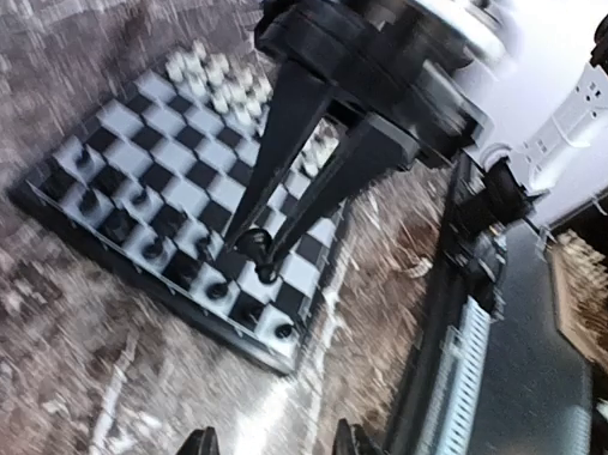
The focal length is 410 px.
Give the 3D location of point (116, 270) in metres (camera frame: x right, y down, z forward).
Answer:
(-0.142, 0.033, 0.290)

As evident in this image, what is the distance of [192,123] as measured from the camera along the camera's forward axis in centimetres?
40.1

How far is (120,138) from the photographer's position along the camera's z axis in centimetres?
34.6

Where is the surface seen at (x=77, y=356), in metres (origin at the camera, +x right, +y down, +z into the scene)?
(-0.162, 0.094, 0.257)

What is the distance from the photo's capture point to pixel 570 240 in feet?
2.544

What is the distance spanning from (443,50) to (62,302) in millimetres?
293

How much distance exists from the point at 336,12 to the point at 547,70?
654 mm

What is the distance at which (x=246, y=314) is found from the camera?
330 millimetres

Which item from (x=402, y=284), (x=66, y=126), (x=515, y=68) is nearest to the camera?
(x=66, y=126)

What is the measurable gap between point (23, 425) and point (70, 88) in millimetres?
322

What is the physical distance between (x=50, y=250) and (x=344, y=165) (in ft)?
0.823

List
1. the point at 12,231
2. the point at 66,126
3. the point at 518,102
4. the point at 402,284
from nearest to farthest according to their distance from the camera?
1. the point at 12,231
2. the point at 66,126
3. the point at 402,284
4. the point at 518,102

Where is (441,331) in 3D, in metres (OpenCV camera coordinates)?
(0.171, 0.126, 0.478)

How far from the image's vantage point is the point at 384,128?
0.149 meters

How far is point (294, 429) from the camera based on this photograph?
321 millimetres

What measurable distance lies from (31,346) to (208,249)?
0.165 meters

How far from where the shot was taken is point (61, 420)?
228 millimetres

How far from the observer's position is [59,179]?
0.294m

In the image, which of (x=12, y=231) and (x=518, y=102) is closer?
(x=12, y=231)

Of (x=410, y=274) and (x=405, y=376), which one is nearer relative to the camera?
(x=405, y=376)

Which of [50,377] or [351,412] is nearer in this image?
[50,377]

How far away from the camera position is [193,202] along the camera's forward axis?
1.167 feet

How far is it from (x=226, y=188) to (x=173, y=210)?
0.062 meters
